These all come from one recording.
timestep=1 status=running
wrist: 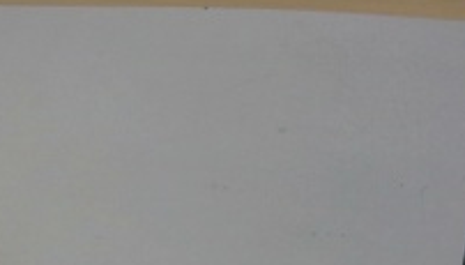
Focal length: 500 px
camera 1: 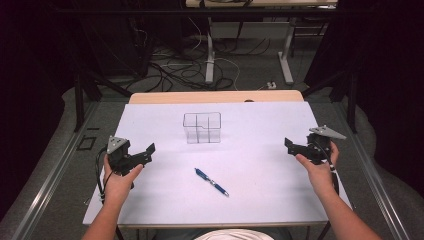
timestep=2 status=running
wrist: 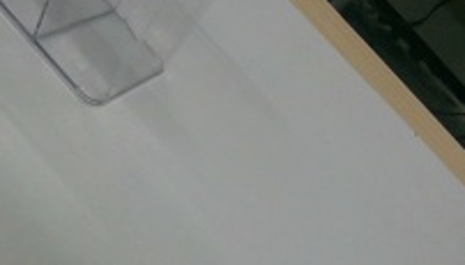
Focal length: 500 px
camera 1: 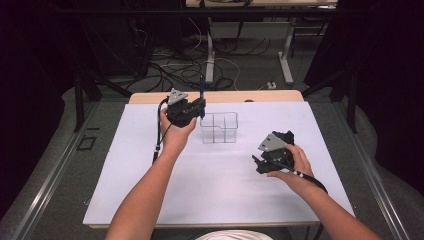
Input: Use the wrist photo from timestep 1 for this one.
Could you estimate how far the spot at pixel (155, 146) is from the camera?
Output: 25.8 centimeters
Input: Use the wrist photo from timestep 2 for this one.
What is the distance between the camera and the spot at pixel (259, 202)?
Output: 25.3 centimeters
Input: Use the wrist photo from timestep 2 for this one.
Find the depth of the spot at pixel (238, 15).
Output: 33.7 centimeters
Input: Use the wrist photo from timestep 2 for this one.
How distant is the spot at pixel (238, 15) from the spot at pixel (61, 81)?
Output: 14.7 centimeters
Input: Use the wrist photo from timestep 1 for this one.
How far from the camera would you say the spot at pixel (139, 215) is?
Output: 22.4 centimeters
